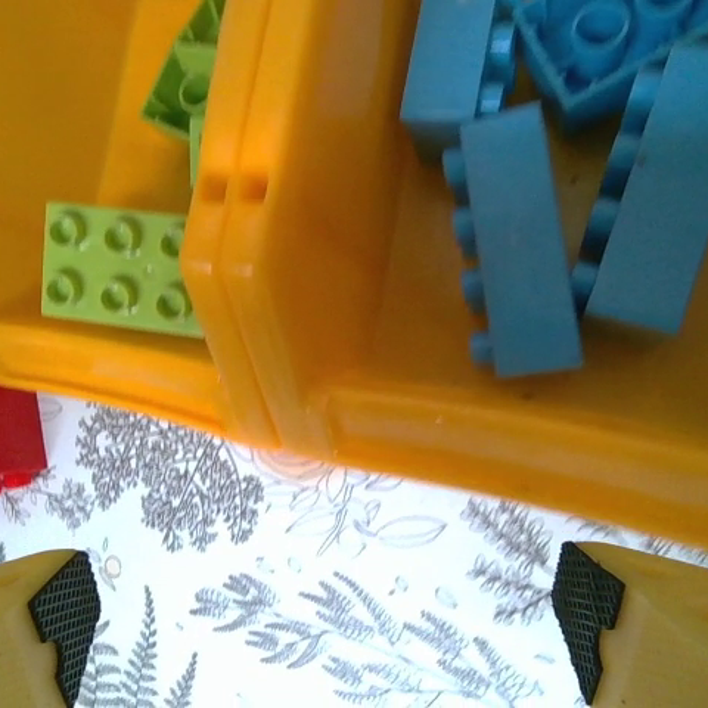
(1) Which of the studded lime brick @ (112, 258) or the longer blue lego @ (689, 111) sits with a smaller gap to the image's lower border?
[A] the longer blue lego
[B] the studded lime brick
Solution: [B] the studded lime brick
(2) Would the claim 'the longer blue lego @ (689, 111) sits to the left of the studded lime brick @ (112, 258) from the camera's view' be accurate?
[A] yes
[B] no
Solution: [B] no
(3) Which way should a wrist camera swing, left or right, to re-center its view from the longer blue lego @ (689, 111) to the studded lime brick @ (112, 258)?
[A] right
[B] left
Solution: [B] left
(4) Sweeping upward from the bottom border of the picture, would the studded lime brick @ (112, 258) be reached after the longer blue lego @ (689, 111)?
[A] no
[B] yes
Solution: [A] no
